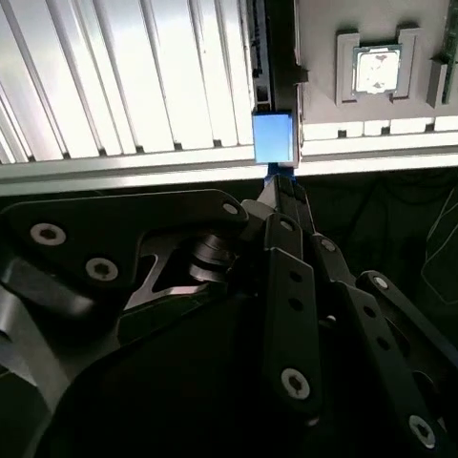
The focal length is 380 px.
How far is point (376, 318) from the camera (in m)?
0.094
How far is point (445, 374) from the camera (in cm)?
9.6
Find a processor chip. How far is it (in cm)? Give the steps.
Location: (377, 64)
Opposite edges: (377, 47), (377, 93)
Size in pixels = 93 − 47 = 46 px
Actual size ≈ 3.5 cm
Distance from the camera = focal length × actual size ÷ size in pixels = 380 × 3.5 ÷ 46 = 28.9 cm
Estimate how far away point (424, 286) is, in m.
1.530
